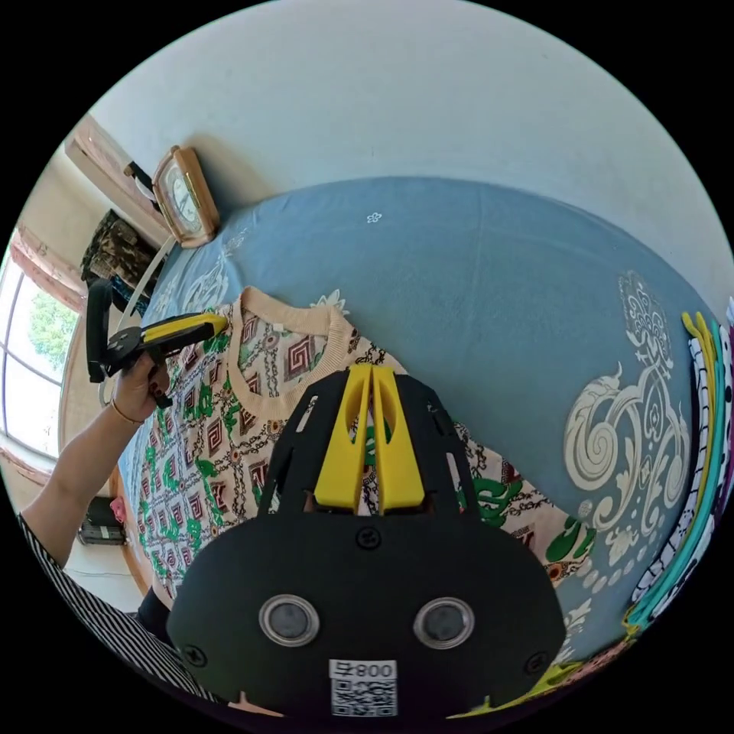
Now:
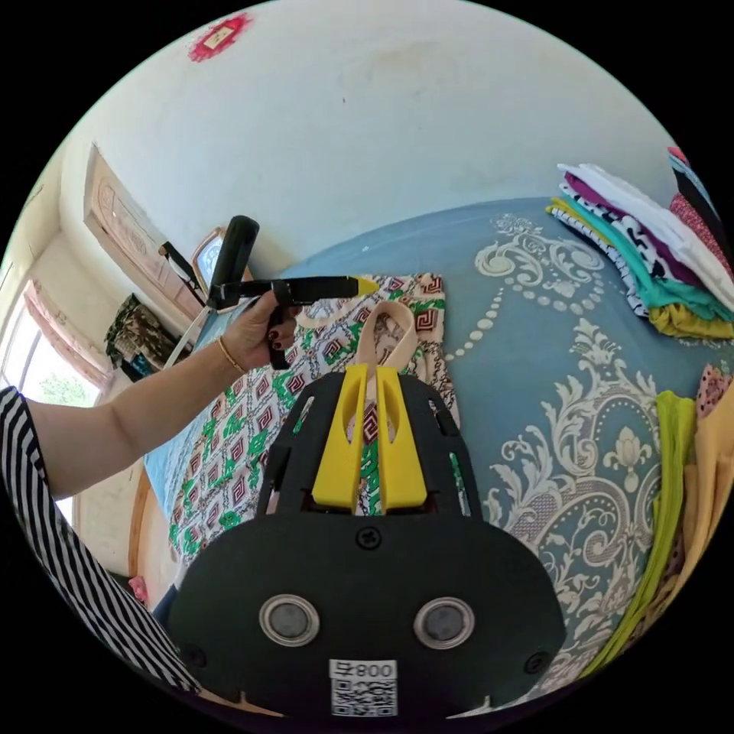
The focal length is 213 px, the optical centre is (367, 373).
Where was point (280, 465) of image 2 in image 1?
on the gripper
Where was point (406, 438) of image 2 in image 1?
moved
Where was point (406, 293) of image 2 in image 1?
hidden
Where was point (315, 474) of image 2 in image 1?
on the gripper
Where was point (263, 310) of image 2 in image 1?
moved
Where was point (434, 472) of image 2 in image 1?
on the gripper
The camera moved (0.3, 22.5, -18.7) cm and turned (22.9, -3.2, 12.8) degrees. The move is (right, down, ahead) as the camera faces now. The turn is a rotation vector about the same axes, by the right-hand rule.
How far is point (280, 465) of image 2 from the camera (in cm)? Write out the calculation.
Same point in image 1: it moves with the camera, so can't triangulate
Depth ≈ 6.7 cm
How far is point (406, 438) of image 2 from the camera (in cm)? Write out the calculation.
Same point in image 1: it moved, so can't triangulate
Depth ≈ 7.7 cm
